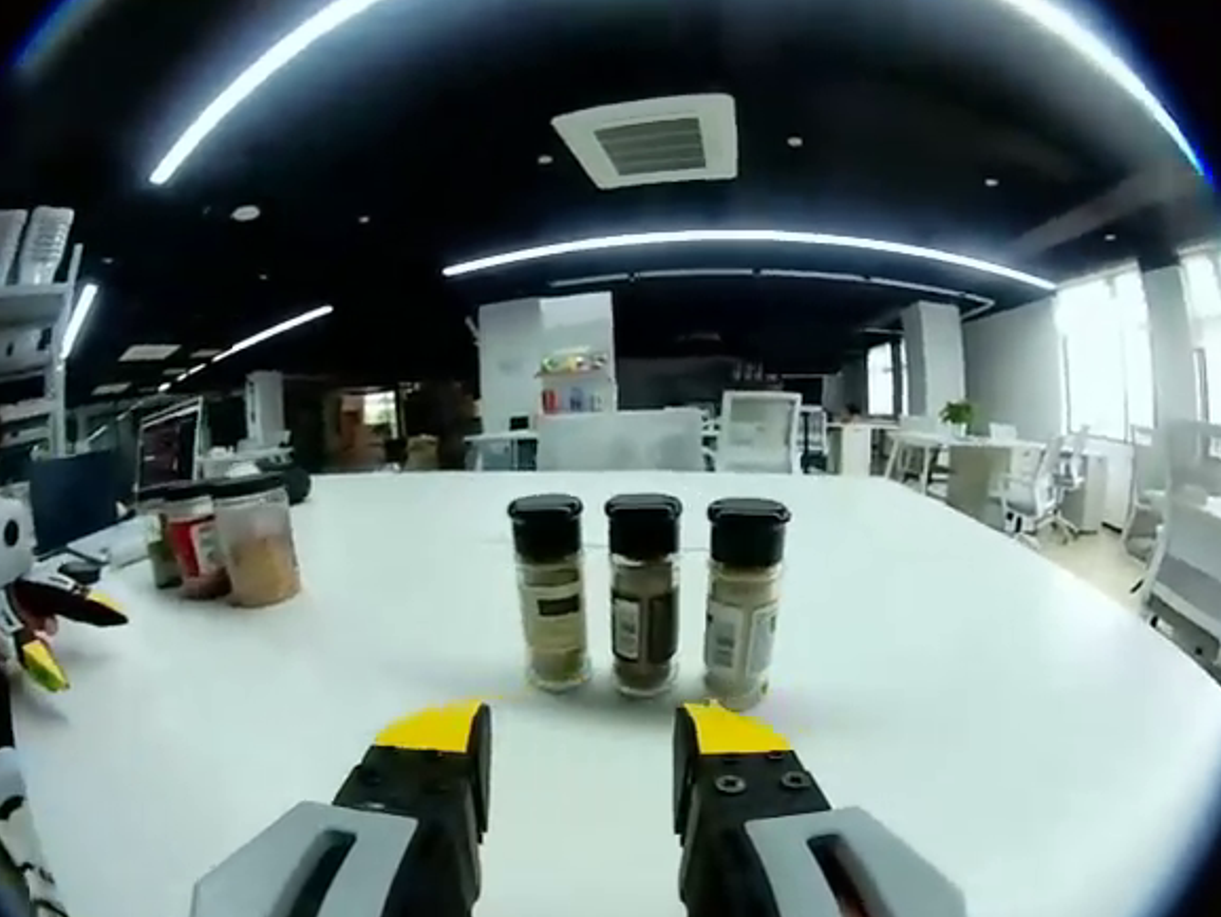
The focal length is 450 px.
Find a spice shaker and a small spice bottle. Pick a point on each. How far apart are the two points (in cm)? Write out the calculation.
Spice shaker: pixel (550, 558), depth ≈ 22.4 cm
Small spice bottle: pixel (643, 518), depth ≈ 21.0 cm
Difference in the image plane ≈ 5.0 cm
Depth difference = 22.4 − 21.0 = 1.4 cm
Straight-line distance = √(difference in the image plane² + depth difference²) = √(5.0² + 1.4²) = 5.2 cm
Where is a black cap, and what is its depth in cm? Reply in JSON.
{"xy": [746, 527], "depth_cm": 19.2}
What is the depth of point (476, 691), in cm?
24.0
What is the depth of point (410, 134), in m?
1.707
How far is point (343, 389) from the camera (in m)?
4.990
